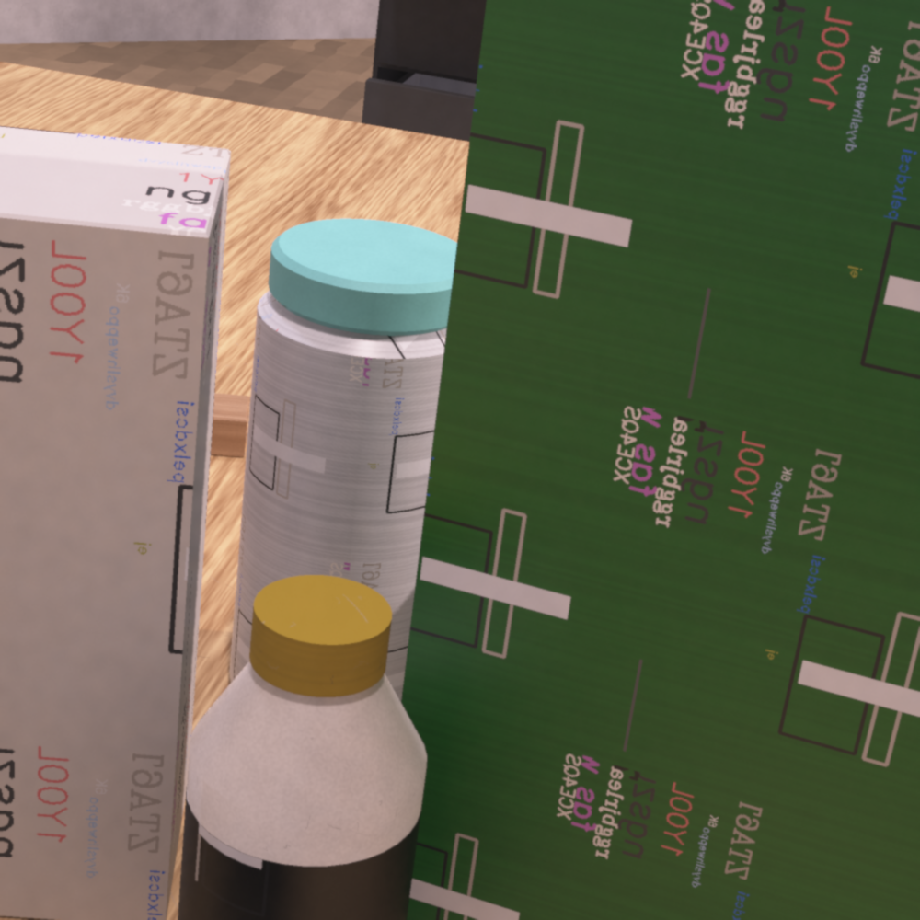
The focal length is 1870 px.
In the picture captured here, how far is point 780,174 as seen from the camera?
0.372 m

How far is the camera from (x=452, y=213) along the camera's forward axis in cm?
106.5

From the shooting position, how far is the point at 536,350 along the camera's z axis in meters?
0.404

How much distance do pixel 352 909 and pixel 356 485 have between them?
14.9 cm

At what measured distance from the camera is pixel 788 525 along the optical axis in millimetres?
399

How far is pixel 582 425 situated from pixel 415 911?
0.142m

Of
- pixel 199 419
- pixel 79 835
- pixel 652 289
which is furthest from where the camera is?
pixel 79 835

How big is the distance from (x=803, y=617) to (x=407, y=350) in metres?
0.155

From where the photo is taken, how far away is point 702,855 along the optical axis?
43.7 centimetres

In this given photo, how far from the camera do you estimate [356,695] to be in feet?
1.317

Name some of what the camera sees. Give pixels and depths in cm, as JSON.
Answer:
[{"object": "bottle", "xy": [305, 768], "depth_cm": 39.7}]

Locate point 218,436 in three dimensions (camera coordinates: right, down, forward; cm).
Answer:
(-9.5, -0.9, 73.8)

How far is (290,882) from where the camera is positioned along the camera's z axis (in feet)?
1.320

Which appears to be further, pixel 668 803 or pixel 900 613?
pixel 668 803

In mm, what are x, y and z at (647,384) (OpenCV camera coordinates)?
(40, -16, 398)

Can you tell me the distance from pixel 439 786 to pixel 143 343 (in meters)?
0.130

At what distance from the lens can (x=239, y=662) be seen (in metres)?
0.573

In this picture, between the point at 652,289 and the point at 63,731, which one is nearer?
the point at 652,289
